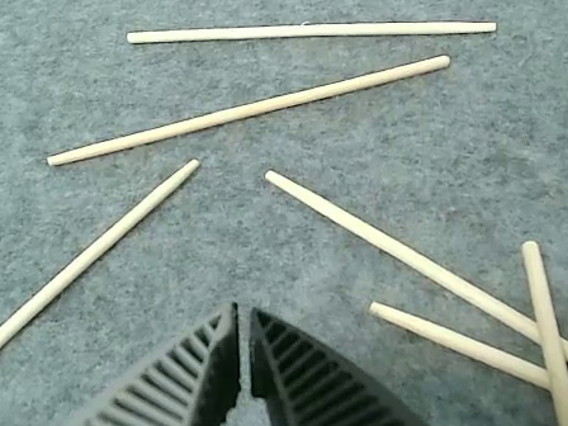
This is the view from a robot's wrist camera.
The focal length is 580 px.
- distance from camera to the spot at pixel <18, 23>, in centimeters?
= 23.7
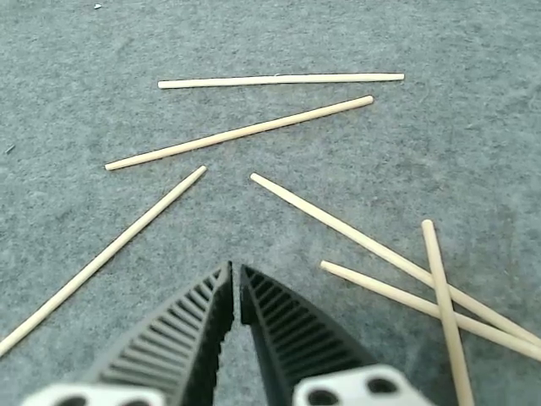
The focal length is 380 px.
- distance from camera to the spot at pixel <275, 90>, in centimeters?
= 21.9
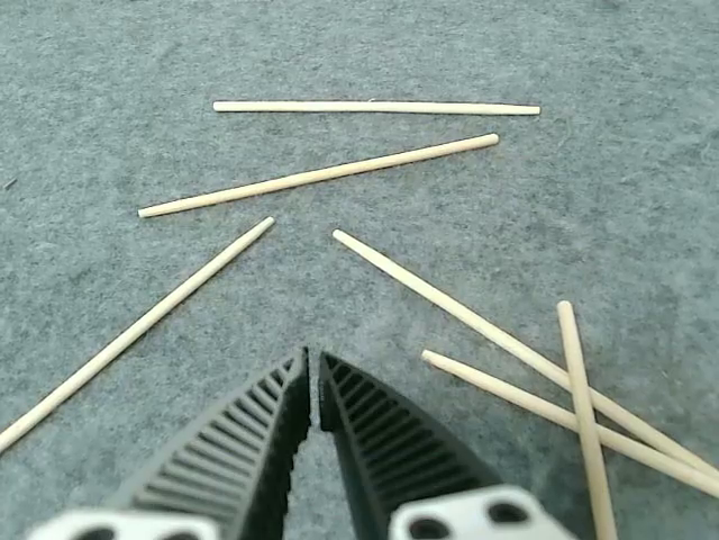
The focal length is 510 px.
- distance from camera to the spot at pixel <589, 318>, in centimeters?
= 17.5
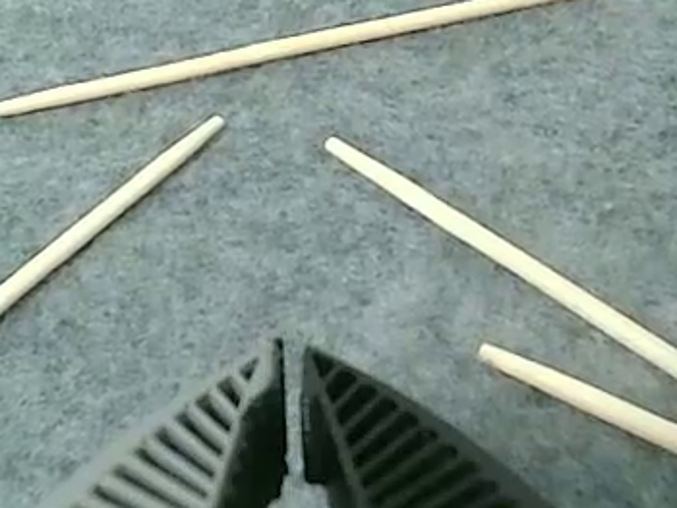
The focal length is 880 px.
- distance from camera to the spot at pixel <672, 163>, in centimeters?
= 18.6
